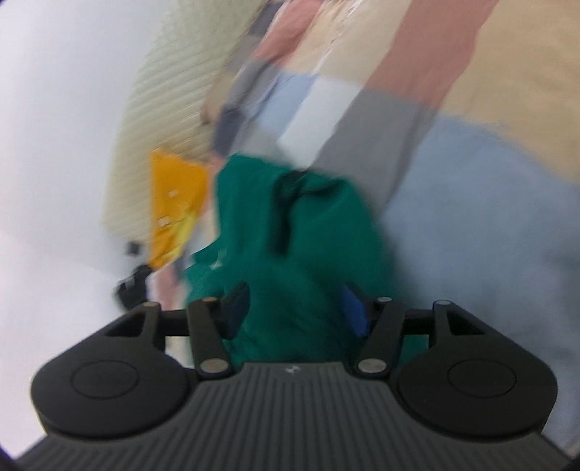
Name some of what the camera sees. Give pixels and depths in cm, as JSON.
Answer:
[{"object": "patchwork cover", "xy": [471, 202], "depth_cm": 17.1}]

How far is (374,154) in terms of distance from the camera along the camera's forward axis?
290 mm

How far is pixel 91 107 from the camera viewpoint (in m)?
0.906

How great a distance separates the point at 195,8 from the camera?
749 mm

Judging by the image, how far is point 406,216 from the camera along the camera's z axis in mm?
228

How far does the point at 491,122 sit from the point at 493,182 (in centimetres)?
5.5

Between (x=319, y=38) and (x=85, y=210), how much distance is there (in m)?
1.483

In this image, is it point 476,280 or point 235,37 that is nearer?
point 476,280

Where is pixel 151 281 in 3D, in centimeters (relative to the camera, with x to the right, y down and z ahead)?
(-80.5, 31.3, 133.1)

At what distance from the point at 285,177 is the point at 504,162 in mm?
263

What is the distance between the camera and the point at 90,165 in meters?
1.066

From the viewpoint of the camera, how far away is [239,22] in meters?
0.824

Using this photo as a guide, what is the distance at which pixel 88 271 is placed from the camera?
141.0cm

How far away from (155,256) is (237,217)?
1022 mm

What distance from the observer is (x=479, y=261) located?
155 mm

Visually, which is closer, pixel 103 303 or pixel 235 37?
pixel 235 37

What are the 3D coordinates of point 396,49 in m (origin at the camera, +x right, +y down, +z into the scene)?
(0.146, -0.253, 0.302)
